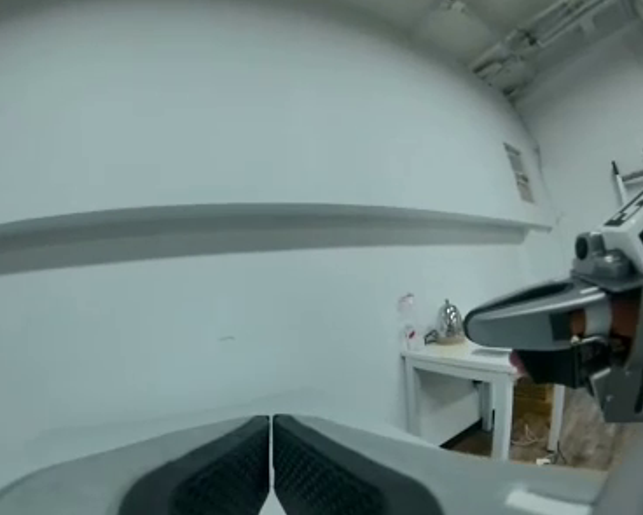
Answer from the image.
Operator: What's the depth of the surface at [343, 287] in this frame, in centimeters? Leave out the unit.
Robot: 125.6
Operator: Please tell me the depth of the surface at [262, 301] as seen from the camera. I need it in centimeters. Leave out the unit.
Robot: 106.1
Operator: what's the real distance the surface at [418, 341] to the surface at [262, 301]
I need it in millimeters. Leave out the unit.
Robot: 842
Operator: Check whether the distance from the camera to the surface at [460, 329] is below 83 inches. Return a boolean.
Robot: true
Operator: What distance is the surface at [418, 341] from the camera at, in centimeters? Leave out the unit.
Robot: 132.9
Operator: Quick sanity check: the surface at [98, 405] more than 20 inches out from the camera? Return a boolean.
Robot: true
